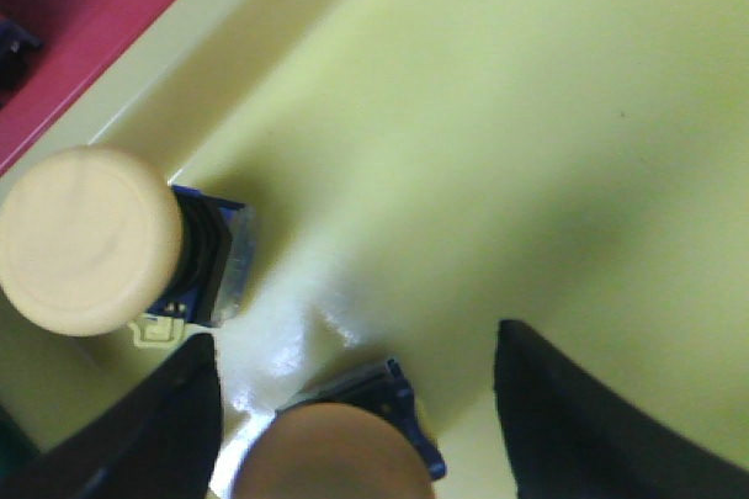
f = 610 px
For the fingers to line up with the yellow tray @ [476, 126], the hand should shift 3.6 cm right.
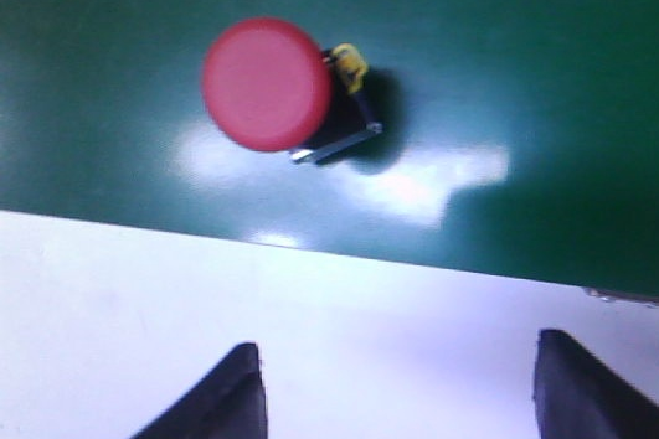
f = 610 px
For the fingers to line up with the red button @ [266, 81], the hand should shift 3.9 cm left.
